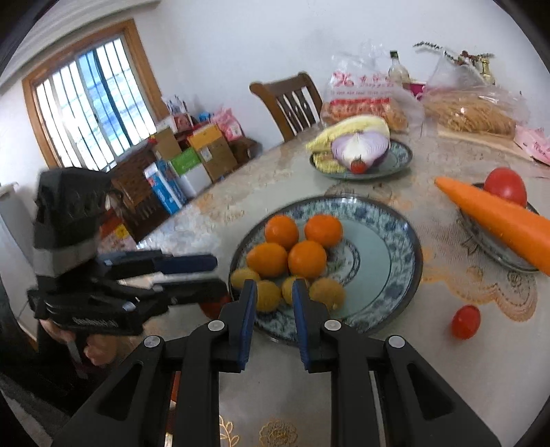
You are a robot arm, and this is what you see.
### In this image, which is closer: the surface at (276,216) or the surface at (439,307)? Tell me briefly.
The surface at (439,307).

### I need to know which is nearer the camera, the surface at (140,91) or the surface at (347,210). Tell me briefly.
The surface at (347,210), it seems.

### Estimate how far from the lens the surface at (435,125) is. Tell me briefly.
Roughly 36.2 centimeters from the viewpoint.

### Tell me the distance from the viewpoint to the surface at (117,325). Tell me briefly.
Close to 8.5 centimeters.

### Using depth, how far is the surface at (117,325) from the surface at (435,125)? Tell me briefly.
About 63.9 centimeters, straight-line.

